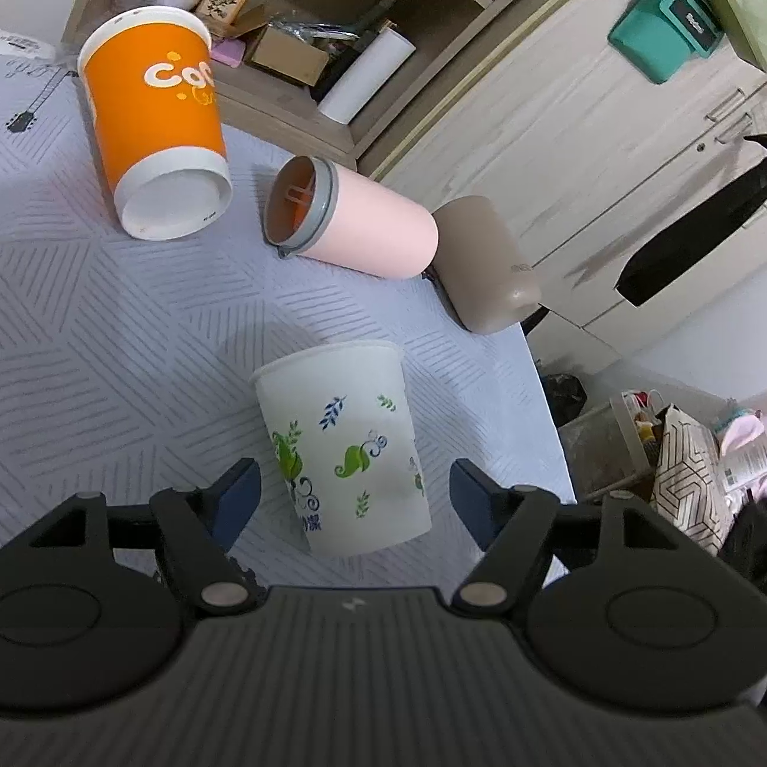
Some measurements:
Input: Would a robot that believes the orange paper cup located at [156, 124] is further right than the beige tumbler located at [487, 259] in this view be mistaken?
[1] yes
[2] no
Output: 1
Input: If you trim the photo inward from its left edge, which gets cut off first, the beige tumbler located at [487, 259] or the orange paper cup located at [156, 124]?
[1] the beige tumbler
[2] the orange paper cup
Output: 2
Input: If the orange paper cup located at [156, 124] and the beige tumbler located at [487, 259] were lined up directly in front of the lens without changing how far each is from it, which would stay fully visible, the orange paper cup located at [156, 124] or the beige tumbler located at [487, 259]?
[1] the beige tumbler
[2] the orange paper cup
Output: 2
